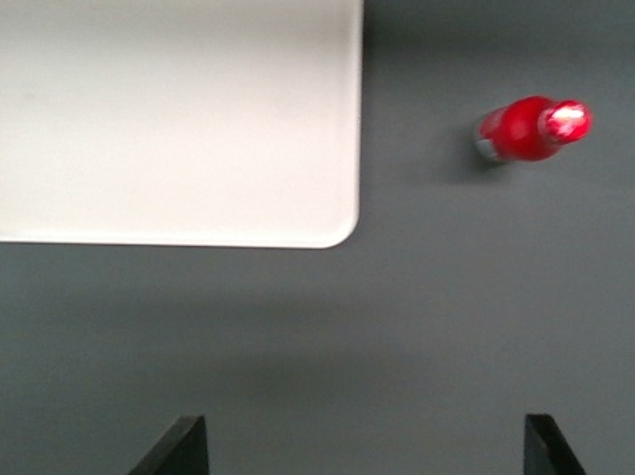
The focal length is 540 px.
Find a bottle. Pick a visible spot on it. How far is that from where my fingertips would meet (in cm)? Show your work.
Where the fingertips would meet: pixel (360, 424), depth ~ 15.5 cm
Bottle: pixel (532, 127), depth ~ 38.7 cm
Ahead = object depth - fingertip depth = 38.7 - 15.5 = 23.2 cm
Right of the fingertips ~ 10.9 cm
Down from the fingertips ~ -13.4 cm
Straight-line distance = sqrt(ahead**2 + right**2 + down**2) = sqrt(23.2**2 + 10.9**2 + (-13.4)**2) = 28.9 cm
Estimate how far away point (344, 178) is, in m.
0.520
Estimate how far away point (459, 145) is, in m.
0.526
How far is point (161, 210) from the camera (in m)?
0.513
